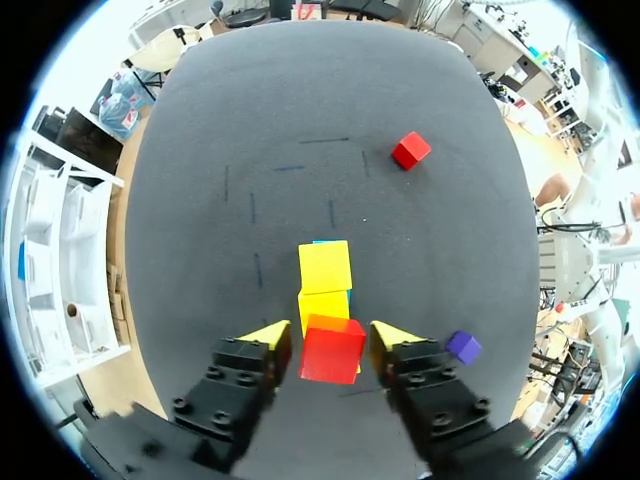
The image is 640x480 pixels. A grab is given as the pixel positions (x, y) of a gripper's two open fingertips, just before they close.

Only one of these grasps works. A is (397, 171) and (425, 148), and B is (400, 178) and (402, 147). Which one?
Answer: A

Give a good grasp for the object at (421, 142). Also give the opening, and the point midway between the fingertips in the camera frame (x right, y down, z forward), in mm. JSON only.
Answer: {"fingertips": [[394, 136], [428, 167]], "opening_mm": 57, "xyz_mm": [100, -114, 227]}

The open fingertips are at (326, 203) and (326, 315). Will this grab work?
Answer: No

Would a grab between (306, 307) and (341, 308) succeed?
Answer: No

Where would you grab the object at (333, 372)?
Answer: [[282, 307], [365, 307]]

